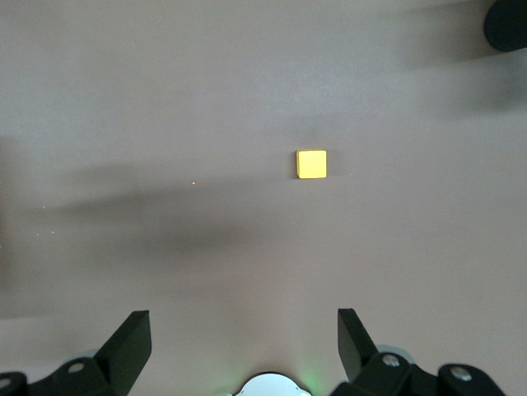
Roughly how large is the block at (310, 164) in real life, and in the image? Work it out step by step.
Real size ≈ 5.7 cm
Edge pixels: (296, 164), (327, 164)
Size in pixels = 327 - 296 = 31 px
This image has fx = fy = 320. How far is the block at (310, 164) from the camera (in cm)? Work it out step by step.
Distance from the camera = focal length * real size / size in pixels = 320 * 5.7 / 31 = 58.8 cm
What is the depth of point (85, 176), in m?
0.630
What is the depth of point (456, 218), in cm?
64.3
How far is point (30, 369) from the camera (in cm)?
72.8
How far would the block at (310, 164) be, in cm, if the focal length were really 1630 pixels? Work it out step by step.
Distance from the camera = focal length * real size / size in pixels = 1630 * 5.7 / 31 = 299.7 cm
